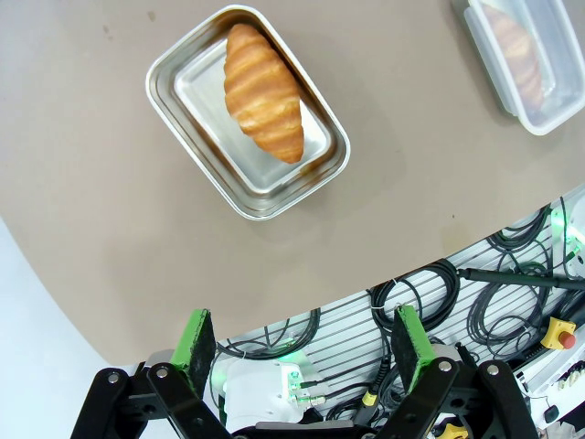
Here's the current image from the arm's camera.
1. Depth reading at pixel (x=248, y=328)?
roughly 0.447 meters
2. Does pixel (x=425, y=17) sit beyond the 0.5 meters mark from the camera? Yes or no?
no
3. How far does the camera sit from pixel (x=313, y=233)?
roughly 0.387 meters
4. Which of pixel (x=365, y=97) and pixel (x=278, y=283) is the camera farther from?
pixel (x=278, y=283)
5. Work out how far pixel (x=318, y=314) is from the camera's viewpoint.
roughly 0.600 meters
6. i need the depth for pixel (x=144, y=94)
roughly 0.316 meters
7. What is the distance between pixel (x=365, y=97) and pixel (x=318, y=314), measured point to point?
roughly 0.409 meters
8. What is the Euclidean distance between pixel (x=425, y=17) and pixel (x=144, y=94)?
roughly 0.314 meters
